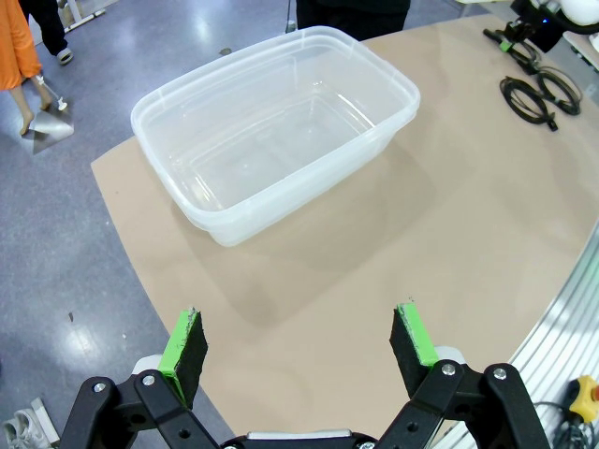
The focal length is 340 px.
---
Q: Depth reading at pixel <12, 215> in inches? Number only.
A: 53.5
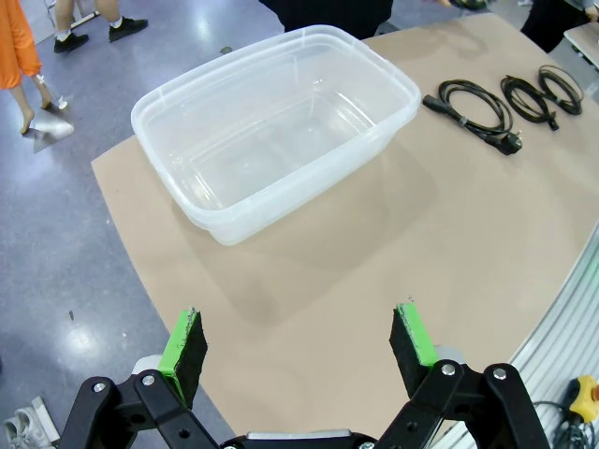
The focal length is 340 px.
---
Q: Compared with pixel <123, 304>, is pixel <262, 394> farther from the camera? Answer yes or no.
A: no
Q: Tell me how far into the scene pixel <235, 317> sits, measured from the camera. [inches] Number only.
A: 15.0
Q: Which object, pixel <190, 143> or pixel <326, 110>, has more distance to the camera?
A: pixel <326, 110>
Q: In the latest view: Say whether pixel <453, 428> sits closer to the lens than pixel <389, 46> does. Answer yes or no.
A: yes
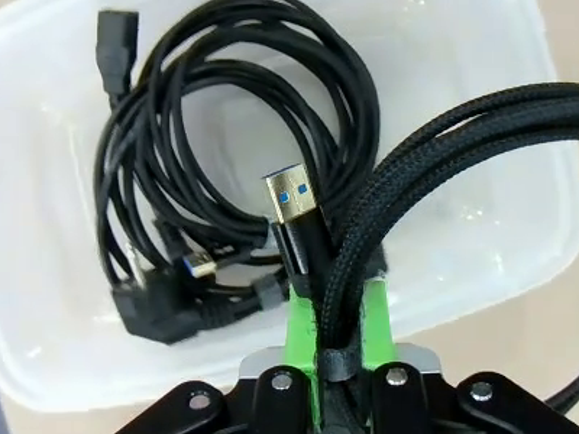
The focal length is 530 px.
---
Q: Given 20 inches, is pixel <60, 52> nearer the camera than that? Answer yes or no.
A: yes
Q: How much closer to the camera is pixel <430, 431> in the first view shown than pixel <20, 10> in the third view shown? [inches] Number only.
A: 6.7
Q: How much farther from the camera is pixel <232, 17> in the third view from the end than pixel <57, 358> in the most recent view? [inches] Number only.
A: 73.0
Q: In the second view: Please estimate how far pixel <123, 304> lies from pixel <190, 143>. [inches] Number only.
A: 41.5
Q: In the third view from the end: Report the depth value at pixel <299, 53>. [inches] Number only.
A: 18.0
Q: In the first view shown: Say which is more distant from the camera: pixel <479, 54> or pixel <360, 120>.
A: pixel <479, 54>
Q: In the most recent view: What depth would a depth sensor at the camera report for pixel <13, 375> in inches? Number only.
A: 9.9
